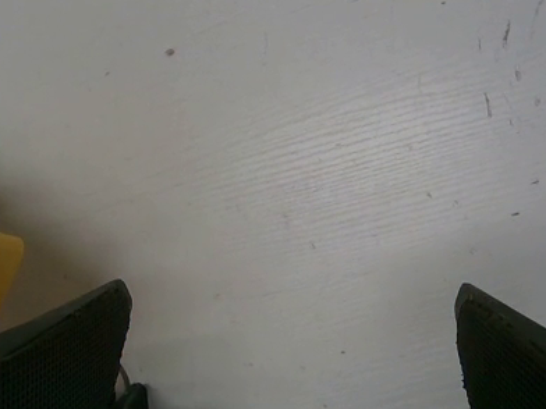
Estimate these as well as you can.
sensor-to-point at (4,163) distance:
46.1 cm
sensor-to-point at (117,201) distance:
41.8 cm
sensor-to-point at (417,366) distance:
32.7 cm
sensor-to-point at (301,113) distance:
37.1 cm
sensor-to-point at (470,354) distance:
12.9 cm
sensor-to-point at (354,106) distance:
35.8 cm
